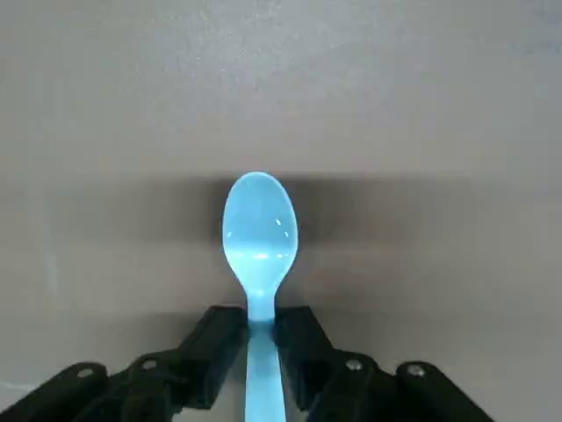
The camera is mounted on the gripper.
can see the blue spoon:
Yes
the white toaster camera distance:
Not in view
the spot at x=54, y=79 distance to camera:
5.4 inches
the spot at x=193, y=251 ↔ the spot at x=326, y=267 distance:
2.4 inches
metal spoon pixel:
Not in frame
